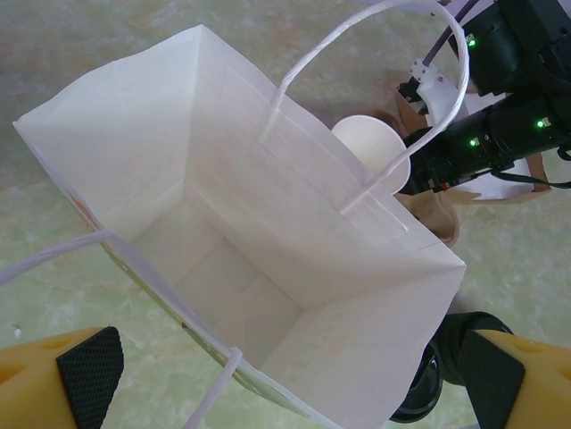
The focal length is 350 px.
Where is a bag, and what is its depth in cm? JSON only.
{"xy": [175, 147], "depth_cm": 30.5}
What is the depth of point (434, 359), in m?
0.326
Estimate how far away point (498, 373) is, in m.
0.078
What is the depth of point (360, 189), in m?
0.213
